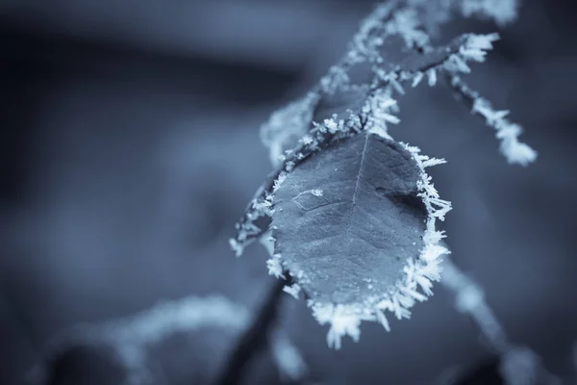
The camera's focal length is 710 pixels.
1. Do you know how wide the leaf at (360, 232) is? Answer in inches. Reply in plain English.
About 1.0 inches across.
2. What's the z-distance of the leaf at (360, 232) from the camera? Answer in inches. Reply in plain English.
About 4.0 inches.
